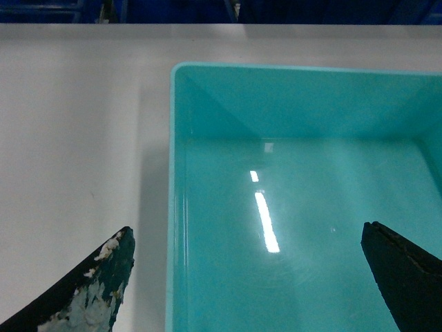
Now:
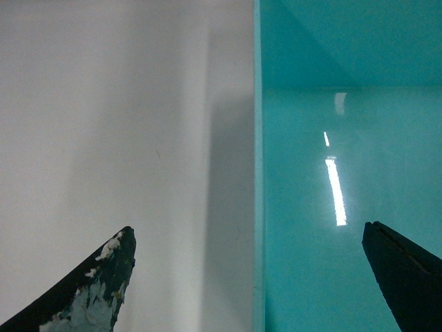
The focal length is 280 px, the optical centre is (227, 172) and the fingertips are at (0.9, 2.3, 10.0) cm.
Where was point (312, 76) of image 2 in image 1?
[224, 130]
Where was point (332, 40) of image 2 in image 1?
[233, 106]
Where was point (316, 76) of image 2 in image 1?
[227, 130]
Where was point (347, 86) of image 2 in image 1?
[251, 137]
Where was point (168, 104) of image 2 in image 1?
[101, 150]
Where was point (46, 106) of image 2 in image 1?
out of view
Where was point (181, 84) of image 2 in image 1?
[114, 133]
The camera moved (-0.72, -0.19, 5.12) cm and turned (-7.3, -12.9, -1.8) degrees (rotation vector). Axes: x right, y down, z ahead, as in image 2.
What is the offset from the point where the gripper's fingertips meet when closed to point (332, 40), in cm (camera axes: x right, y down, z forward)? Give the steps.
In image 1: (233, 106)
Lens distortion: small
Corrected for the turn = (233, 106) rotated by (7.3, 12.9, 1.8) degrees = (302, 65)
Parallax in x = 302 - 332 = -30 px
Pixels from centre = 302 - 227 = 75 px
Depth = (focal length × move right - pixels from centre × move ahead) / parallax = (280 × (-0.72) - 75 × 5.12) / (-30) = (-201.6 - 384) / (-30) = -585.6 / (-30) = 19.5 cm
Right of the camera = (x - centre x) × depth / focal length = (332 - 227) × 19.5 / 280 = 7.3 cm
Down from the camera = (y - centre y) × depth / focal length = (40 - 172) × 19.5 / 280 = -9.2 cm
Offset = (right, down, depth) - fingertips = (7.3, -9.2, 19.5) - (0.9, 2.3, 10.0) = (6.4, -11.5, 9.5) cm
Between the fingers? no
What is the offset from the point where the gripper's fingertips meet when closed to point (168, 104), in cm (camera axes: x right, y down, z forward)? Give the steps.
In image 1: (101, 150)
Lens distortion: small
Corrected for the turn = (101, 150) rotated by (7.3, 12.9, 1.8) degrees = (171, 113)
Parallax in y = 113 - 104 = 9 px, too small to triangulate
Depth ≈ 26.0 cm
Right of the camera = (x - centre x) × depth / focal length = (168 - 227) × 26.0 / 280 = -5.5 cm
Down from the camera = (y - centre y) × depth / focal length = (104 - 172) × 26.0 / 280 = -6.3 cm
Offset = (right, down, depth) - fingertips = (-5.5, -6.3, 26.0) - (0.9, 2.3, 10.0) = (-6.4, -8.6, 16.0) cm
Between the fingers? no
